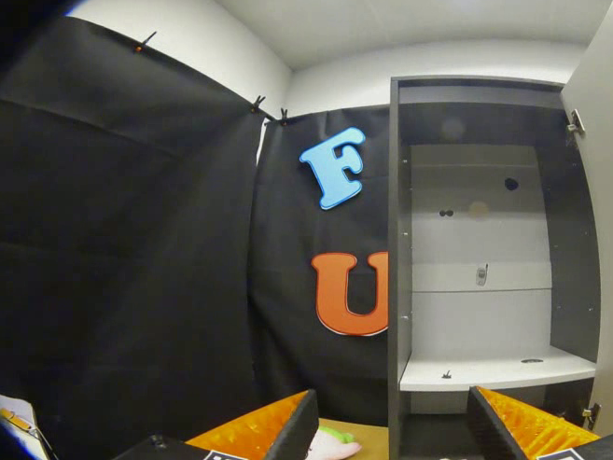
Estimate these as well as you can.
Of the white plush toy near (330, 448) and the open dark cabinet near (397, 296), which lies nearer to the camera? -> For the white plush toy near (330, 448) versus the open dark cabinet near (397, 296), closer to the camera is the open dark cabinet.
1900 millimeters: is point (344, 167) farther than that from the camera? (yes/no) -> No.
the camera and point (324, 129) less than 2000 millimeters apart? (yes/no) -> Yes.
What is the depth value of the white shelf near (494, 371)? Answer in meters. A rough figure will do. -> The white shelf near (494, 371) lies at roughly 0.35 meters from the camera.
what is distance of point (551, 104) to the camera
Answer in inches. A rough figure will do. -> Point (551, 104) is at a depth of 15 inches.
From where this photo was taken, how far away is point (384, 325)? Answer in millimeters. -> Looking through the camera, point (384, 325) is about 795 millimeters away.
